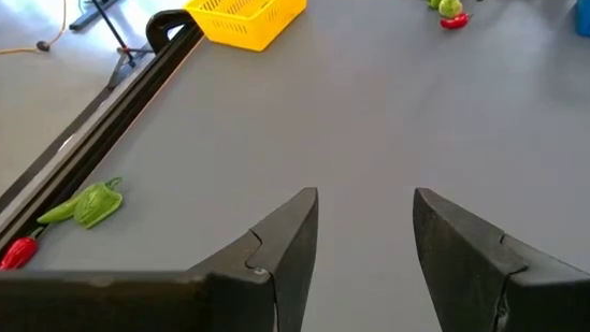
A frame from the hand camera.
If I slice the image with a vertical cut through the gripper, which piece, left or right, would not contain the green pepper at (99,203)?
right
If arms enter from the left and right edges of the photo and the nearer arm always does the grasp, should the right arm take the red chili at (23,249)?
no
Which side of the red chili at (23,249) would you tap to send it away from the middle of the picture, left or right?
right
